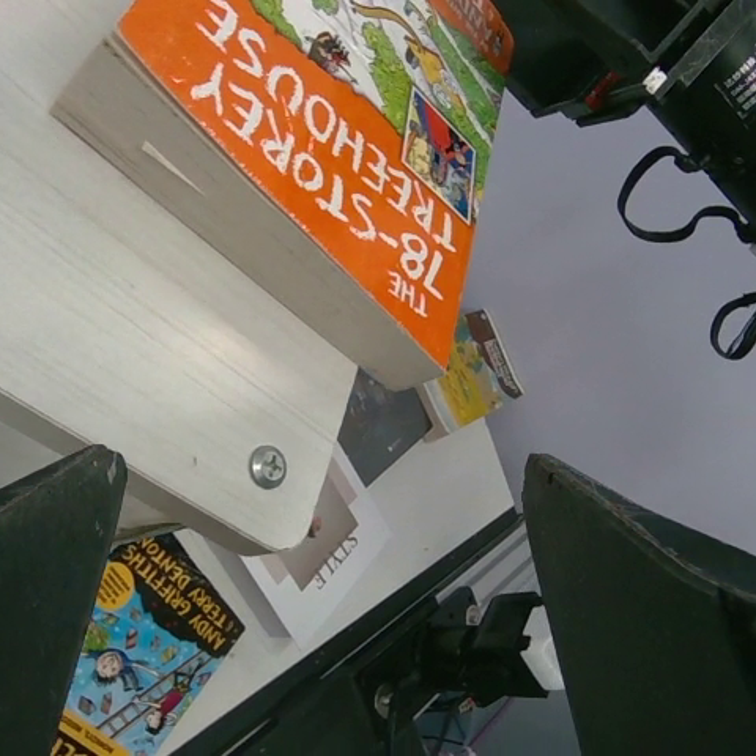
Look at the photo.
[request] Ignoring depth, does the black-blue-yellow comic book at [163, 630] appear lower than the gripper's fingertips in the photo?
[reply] Yes.
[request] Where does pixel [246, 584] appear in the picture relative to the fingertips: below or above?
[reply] In the picture, pixel [246, 584] is below the fingertips.
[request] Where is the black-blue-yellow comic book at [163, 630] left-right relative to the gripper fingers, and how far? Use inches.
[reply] 5.0 in left, approximately.
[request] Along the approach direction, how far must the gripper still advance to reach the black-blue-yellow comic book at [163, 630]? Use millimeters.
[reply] Approximately 94 mm.
